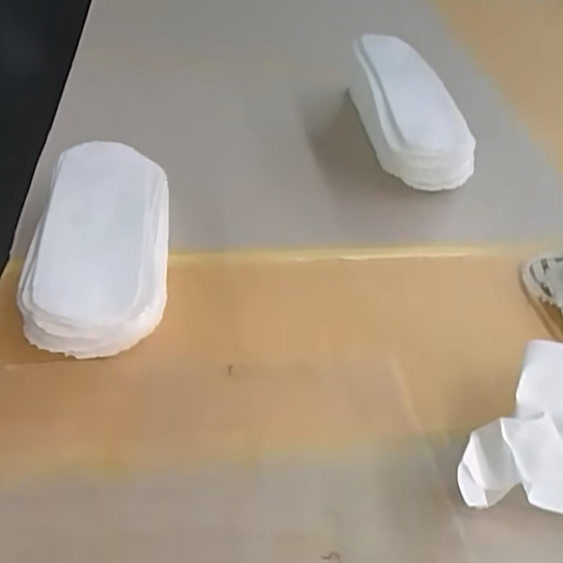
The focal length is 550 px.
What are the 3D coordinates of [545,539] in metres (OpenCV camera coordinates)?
(0.149, 0.145, 0.311)

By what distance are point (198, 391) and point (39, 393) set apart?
0.328ft

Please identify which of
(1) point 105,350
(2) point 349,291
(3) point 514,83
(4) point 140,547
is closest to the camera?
(4) point 140,547

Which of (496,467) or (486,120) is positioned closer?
(496,467)

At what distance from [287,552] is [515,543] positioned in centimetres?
12.9

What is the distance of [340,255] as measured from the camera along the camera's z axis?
466mm

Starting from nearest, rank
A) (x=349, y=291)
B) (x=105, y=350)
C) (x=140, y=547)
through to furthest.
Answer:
(x=140, y=547) → (x=105, y=350) → (x=349, y=291)

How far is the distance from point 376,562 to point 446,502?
0.059 meters

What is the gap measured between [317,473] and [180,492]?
0.266ft

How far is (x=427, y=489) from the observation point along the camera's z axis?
333 millimetres

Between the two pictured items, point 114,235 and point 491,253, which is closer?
point 114,235

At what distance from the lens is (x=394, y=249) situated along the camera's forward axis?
470 mm

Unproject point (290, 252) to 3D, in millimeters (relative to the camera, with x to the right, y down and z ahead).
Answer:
(8, -24, 460)

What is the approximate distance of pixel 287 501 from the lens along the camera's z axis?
1.043ft

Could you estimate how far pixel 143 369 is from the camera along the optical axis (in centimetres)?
36.8

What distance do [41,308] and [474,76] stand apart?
0.922m

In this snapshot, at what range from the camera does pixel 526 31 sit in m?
0.938

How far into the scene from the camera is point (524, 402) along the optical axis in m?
0.322

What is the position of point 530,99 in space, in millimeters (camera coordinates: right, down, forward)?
(474, -347, 1050)

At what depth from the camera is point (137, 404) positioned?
1.153 ft

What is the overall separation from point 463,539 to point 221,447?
0.488ft

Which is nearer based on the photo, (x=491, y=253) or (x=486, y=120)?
(x=491, y=253)

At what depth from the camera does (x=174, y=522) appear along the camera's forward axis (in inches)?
11.97
